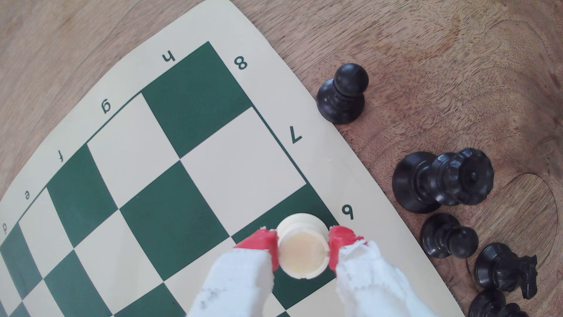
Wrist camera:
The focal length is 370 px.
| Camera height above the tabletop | 0.141 m. |
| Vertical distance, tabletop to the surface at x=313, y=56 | 0.000 m. |
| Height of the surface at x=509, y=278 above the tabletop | 0.021 m. |
